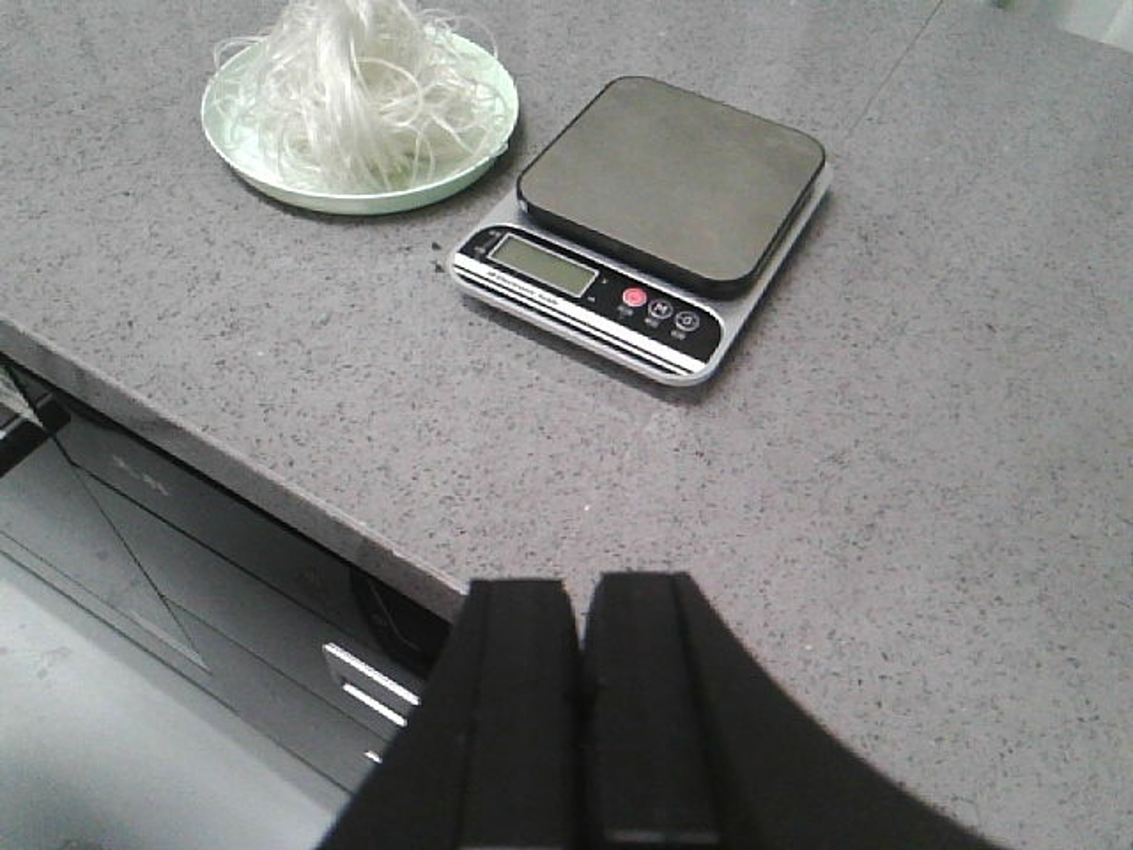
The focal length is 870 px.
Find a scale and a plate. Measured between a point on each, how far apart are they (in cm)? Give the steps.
Scale: pixel (643, 234), depth ≈ 44.1 cm
Plate: pixel (234, 140), depth ≈ 49.9 cm
Difference across the image ≈ 23.6 cm
Depth difference = 49.9 − 44.1 = 5.8 cm
Straight-line distance = √(difference across the image² + depth difference²) = √(23.6² + 5.8²) = 24.3 cm
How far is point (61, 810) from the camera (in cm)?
102.8
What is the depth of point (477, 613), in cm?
10.3
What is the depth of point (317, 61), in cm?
46.2
